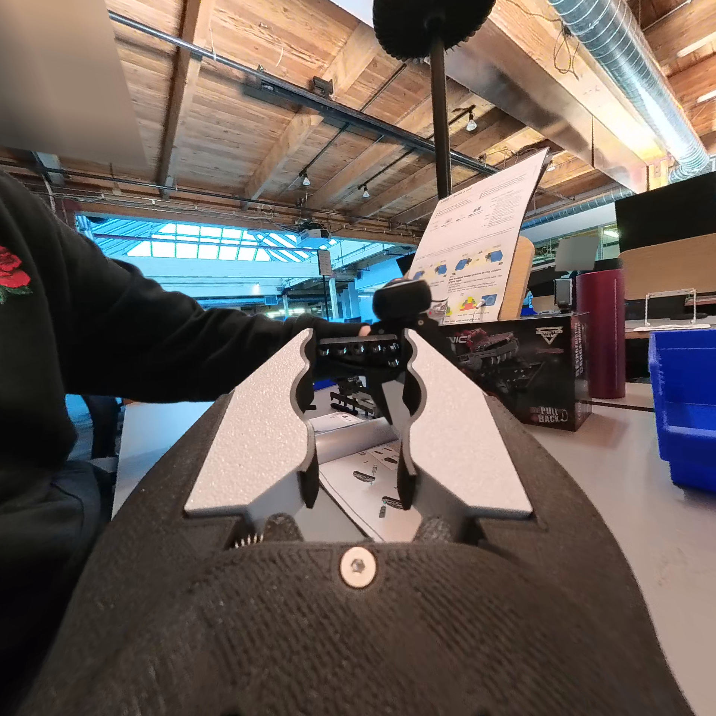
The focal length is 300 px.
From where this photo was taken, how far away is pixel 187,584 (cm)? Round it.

5cm.

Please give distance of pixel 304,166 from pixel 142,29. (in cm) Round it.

285cm.

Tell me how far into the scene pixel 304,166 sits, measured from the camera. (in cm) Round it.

470cm.

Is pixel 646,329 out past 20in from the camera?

Yes.

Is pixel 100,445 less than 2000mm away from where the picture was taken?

Yes.

